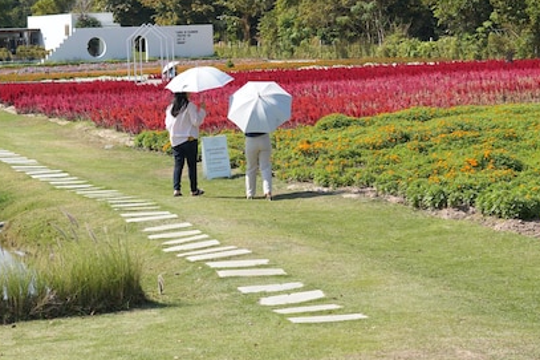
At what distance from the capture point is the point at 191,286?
10.6 meters

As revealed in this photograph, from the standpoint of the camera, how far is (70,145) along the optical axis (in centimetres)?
2472

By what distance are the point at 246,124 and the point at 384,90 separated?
13.7 m

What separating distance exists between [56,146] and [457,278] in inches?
598

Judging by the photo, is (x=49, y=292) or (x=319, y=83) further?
(x=319, y=83)

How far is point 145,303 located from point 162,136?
1262 cm

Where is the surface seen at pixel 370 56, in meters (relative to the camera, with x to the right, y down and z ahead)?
(4.99, -6.10, 62.32)

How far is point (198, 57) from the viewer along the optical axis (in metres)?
74.6

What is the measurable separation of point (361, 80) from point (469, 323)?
24535 mm

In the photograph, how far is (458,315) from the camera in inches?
346

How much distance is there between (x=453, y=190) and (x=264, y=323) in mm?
5541

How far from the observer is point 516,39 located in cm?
5139

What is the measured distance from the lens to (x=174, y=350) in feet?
25.8

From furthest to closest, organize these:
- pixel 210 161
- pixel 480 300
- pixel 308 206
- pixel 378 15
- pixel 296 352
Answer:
pixel 378 15 > pixel 210 161 > pixel 308 206 > pixel 480 300 > pixel 296 352

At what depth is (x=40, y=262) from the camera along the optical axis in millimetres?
10367

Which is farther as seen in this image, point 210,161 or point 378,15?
point 378,15

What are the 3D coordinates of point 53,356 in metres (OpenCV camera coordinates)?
(-1.33, 1.08, 7.81)

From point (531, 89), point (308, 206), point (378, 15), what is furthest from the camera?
point (378, 15)

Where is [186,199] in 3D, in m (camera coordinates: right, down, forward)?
(-1.03, 0.25, 15.69)

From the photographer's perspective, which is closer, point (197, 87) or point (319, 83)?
point (197, 87)

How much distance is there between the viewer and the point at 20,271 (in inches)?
387

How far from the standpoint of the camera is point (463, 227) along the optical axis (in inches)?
503

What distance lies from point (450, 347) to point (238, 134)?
14248 millimetres
